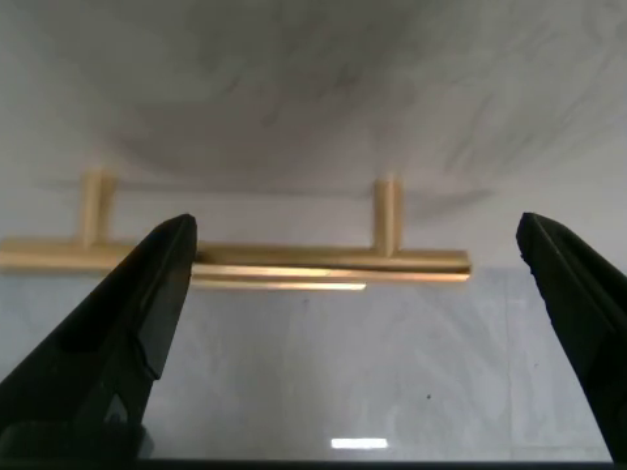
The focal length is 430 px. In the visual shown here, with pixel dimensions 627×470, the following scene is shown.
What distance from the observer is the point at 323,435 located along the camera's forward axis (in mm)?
526

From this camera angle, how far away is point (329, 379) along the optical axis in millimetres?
528

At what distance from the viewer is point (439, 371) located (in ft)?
1.744

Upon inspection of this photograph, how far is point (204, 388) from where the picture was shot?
1.715ft

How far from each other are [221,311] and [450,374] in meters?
0.297

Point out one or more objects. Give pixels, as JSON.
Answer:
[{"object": "handle", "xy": [233, 259]}]

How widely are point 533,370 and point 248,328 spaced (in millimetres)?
366

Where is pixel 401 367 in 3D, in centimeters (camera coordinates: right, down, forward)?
(11.1, 16.6, 53.1)

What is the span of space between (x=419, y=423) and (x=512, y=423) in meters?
0.119

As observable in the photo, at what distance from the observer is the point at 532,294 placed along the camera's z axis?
545 millimetres

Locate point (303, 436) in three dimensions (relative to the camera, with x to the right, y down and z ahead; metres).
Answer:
(-0.012, 0.249, 0.525)

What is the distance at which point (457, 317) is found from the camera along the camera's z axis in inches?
21.21

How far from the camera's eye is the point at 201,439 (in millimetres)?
522

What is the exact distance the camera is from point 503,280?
545 mm

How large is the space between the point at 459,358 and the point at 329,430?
0.185 m
